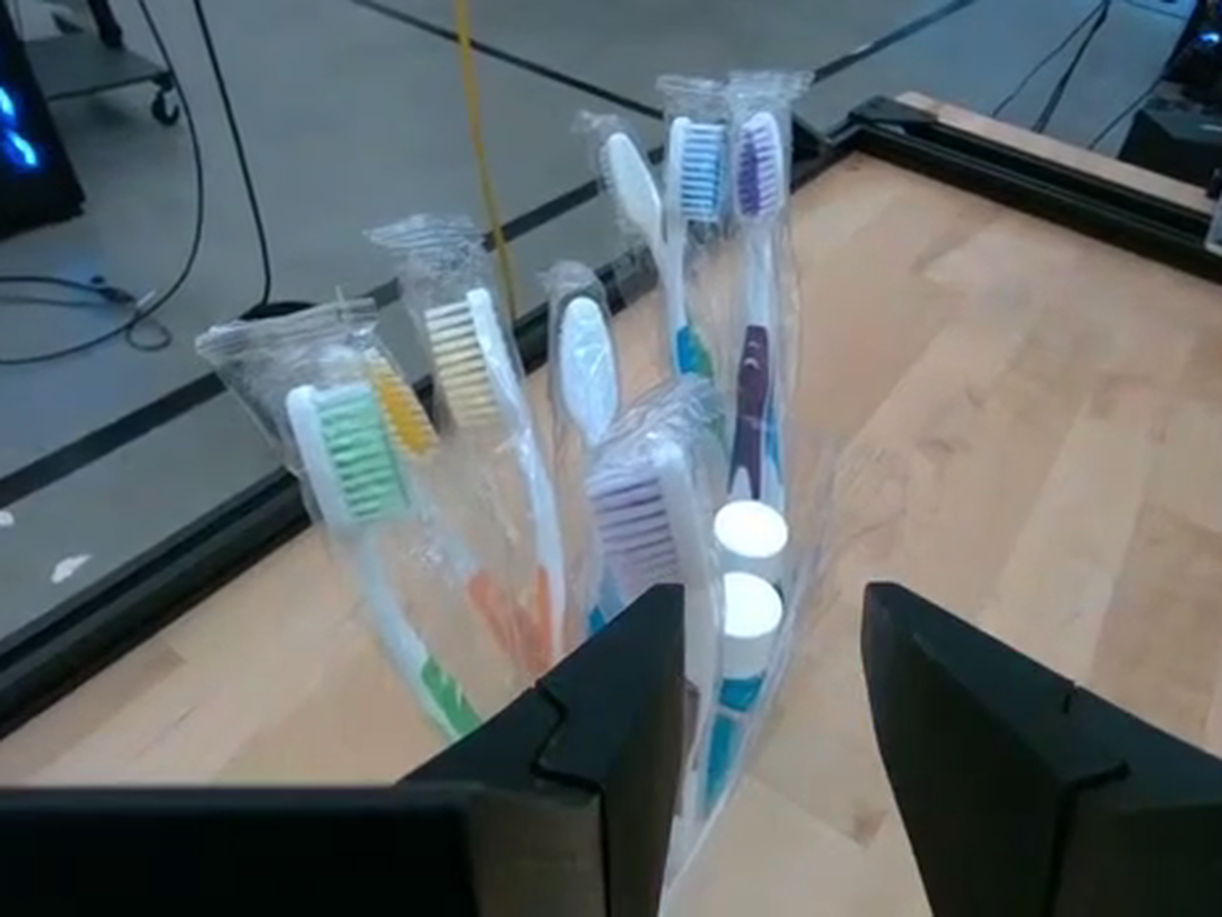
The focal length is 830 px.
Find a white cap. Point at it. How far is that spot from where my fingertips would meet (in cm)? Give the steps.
Where the fingertips would meet: at (770, 611), depth ≈ 11.0 cm
White cap: at (752, 607), depth ≈ 22.1 cm
Ahead = object depth - fingertip depth = 22.1 - 11.0 = 11.1 cm
Right of the fingertips ≈ 0.5 cm
Down from the fingertips ≈ 1.9 cm
Total distance = √(ahead² + right² + down²) = √(11.1² + 0.5² + 1.9²) = 11.3 cm
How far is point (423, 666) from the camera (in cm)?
17.3
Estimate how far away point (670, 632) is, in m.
0.09
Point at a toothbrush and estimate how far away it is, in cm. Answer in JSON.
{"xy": [344, 444], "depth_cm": 14.4}
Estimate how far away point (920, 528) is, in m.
0.39
